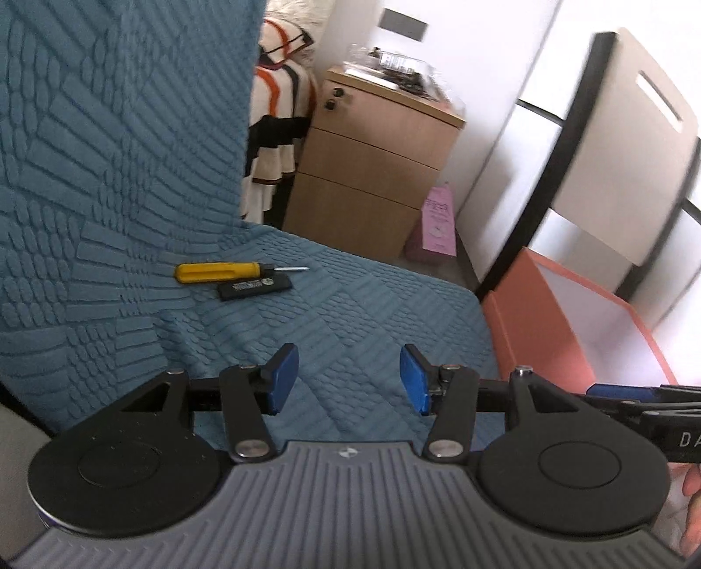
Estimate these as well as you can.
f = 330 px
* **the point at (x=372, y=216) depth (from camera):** 103.6cm
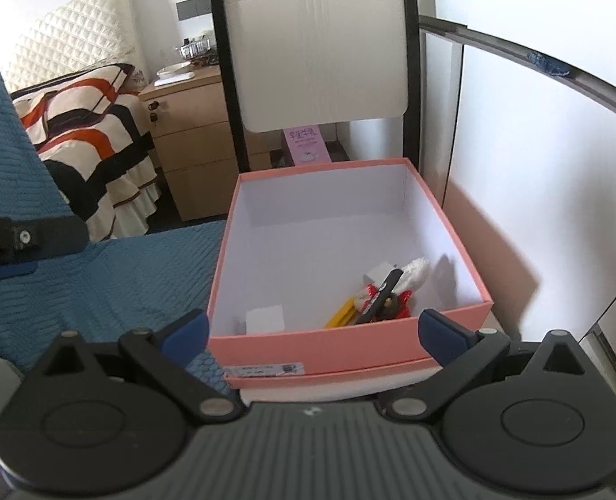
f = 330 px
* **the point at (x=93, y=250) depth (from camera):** 62.5cm
